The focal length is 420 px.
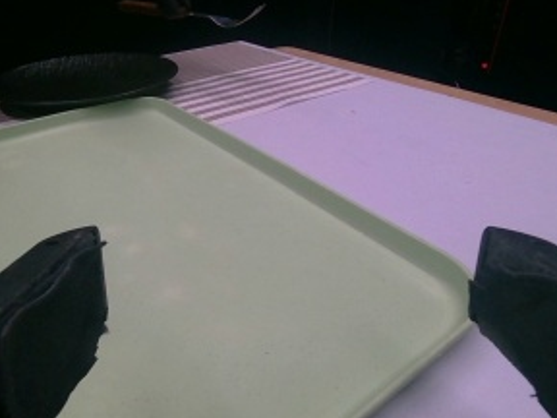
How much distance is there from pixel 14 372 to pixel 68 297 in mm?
17

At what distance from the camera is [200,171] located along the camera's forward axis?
0.314 metres

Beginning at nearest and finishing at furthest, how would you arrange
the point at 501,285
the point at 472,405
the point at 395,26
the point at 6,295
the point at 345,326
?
1. the point at 6,295
2. the point at 501,285
3. the point at 472,405
4. the point at 345,326
5. the point at 395,26

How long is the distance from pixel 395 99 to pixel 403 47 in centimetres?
149.0

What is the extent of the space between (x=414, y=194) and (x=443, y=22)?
1764 millimetres

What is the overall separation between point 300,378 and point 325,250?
8.4cm

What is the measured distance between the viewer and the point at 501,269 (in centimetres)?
8.3

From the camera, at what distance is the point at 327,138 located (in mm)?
375

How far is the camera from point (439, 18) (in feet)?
5.787

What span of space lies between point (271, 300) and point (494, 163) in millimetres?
232

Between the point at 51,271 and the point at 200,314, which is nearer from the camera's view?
the point at 51,271

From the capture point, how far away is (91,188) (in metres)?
0.292

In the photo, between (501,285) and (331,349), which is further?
(331,349)

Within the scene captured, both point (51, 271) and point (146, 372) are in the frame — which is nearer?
point (51, 271)

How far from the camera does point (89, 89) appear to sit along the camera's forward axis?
1.531 feet

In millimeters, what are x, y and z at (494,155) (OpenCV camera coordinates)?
(173, -43, 349)

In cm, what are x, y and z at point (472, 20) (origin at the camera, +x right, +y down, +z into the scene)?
(77.9, -75.9, 174.7)

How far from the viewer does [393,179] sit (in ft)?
1.030

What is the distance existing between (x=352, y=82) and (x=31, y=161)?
0.368 metres

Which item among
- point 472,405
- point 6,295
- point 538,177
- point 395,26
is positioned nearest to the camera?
point 6,295

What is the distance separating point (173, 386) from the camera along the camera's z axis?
0.162 metres

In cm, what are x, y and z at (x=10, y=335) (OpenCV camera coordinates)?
(-3.8, 1.8, 5.7)

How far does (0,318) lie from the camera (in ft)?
0.185
